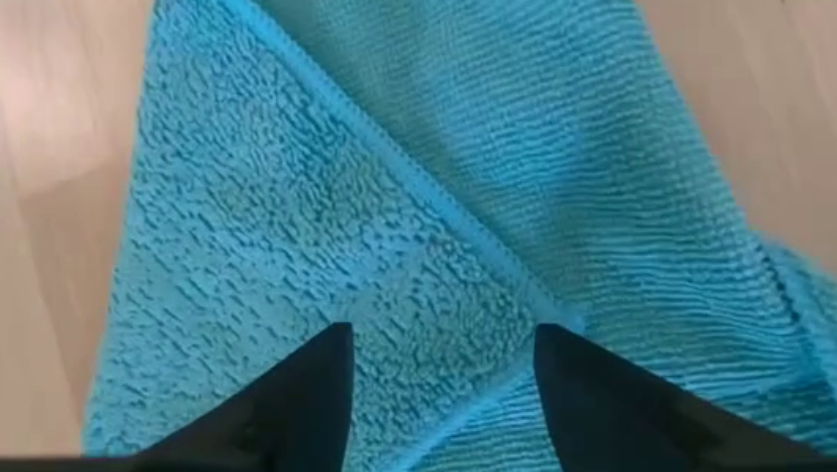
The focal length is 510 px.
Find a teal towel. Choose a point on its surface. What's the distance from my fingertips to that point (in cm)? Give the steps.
Where the fingertips would meet: pixel (455, 349), depth ≈ 10.9 cm
Teal towel: pixel (424, 174), depth ≈ 11.9 cm
Ahead = object depth - fingertip depth = 11.9 - 10.9 = 1.0 cm
Right of the fingertips ≈ -0.6 cm
Down from the fingertips ≈ -3.9 cm
Total distance = √(ahead² + right² + down²) = √(1.0² + (-0.6)² + (-3.9)²) = 4.1 cm
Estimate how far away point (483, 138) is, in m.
0.114
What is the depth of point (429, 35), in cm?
11.6
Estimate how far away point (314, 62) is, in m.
0.125
